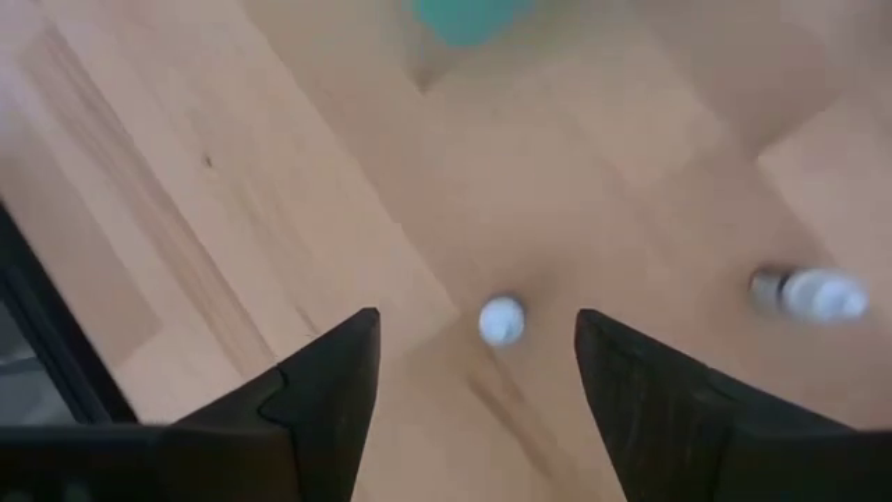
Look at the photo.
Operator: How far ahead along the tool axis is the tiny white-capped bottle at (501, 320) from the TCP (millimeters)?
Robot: Still 61mm.
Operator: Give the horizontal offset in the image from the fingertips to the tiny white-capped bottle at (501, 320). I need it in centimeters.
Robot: That's 1.1cm to the right.
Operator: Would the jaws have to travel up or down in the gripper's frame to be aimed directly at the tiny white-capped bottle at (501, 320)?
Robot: It's down.
